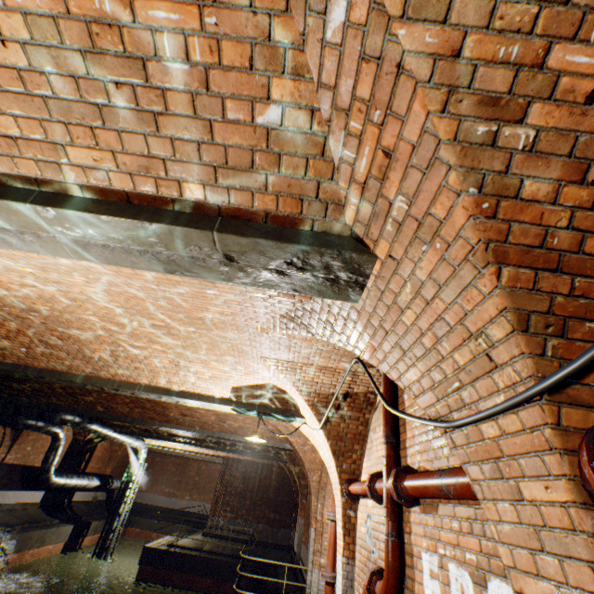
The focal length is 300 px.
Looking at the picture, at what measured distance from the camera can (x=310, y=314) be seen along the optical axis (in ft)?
9.98

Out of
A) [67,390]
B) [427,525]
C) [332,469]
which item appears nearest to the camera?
[427,525]

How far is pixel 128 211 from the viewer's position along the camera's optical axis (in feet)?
6.48

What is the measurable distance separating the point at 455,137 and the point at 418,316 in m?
1.01

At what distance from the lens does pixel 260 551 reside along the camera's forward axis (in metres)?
15.8

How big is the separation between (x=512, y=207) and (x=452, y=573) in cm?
280

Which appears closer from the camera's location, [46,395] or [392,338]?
[392,338]

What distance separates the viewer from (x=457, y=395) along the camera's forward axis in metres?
1.78

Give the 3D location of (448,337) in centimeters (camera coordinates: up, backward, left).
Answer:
(-23, -169, -87)

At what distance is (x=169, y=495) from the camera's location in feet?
83.8

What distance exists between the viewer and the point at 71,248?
90.3 inches

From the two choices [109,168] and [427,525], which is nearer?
[109,168]

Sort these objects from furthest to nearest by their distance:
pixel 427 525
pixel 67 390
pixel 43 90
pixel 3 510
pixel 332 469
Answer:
pixel 3 510, pixel 67 390, pixel 332 469, pixel 427 525, pixel 43 90

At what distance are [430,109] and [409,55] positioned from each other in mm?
212

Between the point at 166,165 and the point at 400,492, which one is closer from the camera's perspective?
the point at 166,165

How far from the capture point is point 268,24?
1.31 meters

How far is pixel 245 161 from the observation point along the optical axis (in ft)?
5.66

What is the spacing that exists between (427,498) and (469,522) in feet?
2.35

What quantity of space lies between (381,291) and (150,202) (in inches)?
65.9

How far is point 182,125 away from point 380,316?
1.76 m

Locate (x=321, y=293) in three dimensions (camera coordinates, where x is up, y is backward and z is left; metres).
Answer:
(0.03, -2.31, -0.19)

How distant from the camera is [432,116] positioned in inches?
47.5

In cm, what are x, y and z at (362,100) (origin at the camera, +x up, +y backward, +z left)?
(90, -136, -30)
